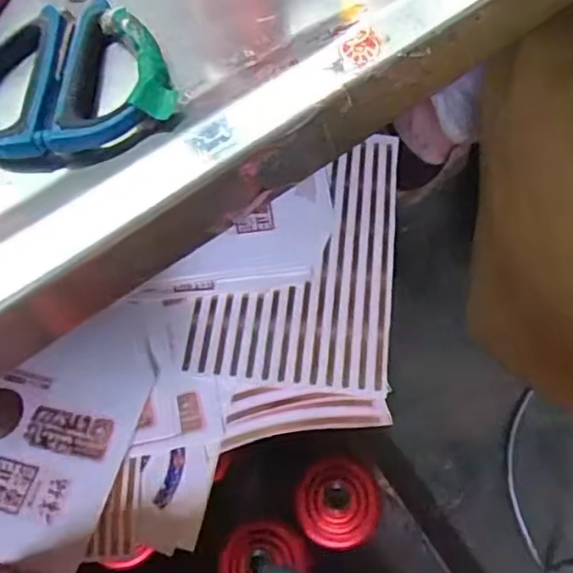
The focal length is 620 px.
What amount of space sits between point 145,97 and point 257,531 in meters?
0.46

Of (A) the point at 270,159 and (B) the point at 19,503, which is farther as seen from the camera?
(B) the point at 19,503

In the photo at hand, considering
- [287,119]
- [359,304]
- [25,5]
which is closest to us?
[287,119]

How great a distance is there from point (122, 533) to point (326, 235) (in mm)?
264

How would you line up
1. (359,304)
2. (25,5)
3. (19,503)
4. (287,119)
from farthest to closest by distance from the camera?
(359,304)
(19,503)
(25,5)
(287,119)

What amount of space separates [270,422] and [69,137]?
0.29 m

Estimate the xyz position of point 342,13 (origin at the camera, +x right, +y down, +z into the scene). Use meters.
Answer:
(0.025, -0.125, 0.278)

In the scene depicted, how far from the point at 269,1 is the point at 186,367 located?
27.9 centimetres

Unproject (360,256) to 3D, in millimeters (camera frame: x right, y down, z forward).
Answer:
(61, -25, 511)

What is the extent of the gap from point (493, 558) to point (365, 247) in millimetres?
539

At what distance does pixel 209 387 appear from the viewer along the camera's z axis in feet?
1.55

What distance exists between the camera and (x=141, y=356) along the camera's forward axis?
46.7cm

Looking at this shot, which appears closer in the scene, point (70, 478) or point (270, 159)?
point (270, 159)

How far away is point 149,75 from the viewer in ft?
0.84

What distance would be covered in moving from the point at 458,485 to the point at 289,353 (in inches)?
19.45

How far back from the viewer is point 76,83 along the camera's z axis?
0.26 metres

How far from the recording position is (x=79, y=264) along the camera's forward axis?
0.24 meters

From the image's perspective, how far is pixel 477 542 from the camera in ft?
2.75

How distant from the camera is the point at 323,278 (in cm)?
50.8

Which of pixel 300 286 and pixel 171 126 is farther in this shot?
pixel 300 286

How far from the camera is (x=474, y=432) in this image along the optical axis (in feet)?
2.86

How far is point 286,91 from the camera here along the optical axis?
0.26 metres

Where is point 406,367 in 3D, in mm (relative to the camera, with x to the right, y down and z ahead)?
(173, 116, 905)
